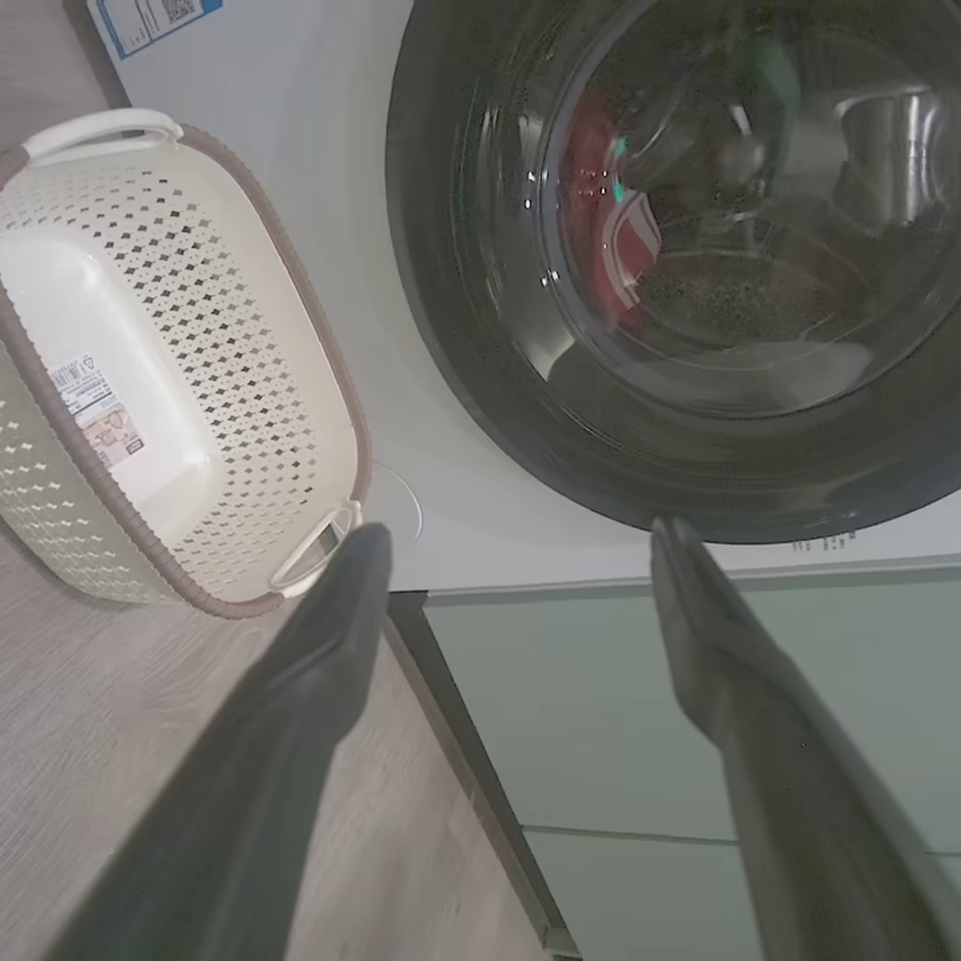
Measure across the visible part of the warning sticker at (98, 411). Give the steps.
Physical size ≈ 8.2 cm
Opposite edges: (67, 364), (128, 456)
Size in the image = sqrt((128 - 67)^2 + (456 - 364)^2) = 110 px
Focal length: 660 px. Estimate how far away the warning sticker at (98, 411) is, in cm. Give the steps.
Distance = focal length * physical size / size in the image = 660 * 8.2 / 110 = 49.2 cm
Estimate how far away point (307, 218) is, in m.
0.550
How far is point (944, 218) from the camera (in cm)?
44.8
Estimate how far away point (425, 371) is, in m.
0.596
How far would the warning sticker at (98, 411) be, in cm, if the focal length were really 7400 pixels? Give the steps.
Distance = focal length * physical size / size in the image = 7400 * 8.2 / 110 = 551.6 cm
